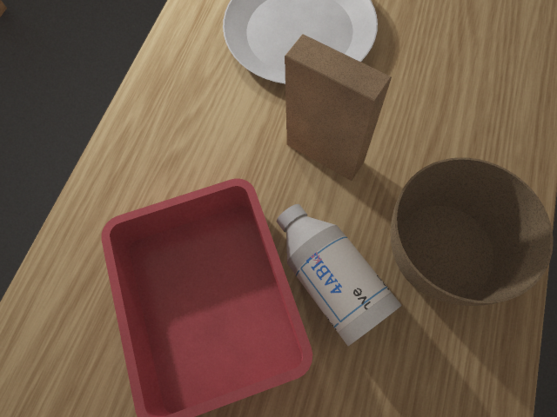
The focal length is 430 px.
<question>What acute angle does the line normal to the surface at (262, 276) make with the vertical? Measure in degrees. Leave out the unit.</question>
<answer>0</answer>
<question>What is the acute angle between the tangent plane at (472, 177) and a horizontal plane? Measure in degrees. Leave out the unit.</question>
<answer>81</answer>
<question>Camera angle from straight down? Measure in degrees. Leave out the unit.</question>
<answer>22</answer>
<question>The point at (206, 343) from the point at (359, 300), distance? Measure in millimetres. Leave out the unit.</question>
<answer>157</answer>
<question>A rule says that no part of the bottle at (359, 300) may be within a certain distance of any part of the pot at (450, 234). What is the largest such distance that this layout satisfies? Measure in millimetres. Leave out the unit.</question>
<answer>20</answer>
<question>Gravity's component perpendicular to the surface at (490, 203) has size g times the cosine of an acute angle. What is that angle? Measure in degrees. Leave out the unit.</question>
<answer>76</answer>
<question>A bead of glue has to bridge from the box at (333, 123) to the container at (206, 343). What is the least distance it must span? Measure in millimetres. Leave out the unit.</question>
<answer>84</answer>
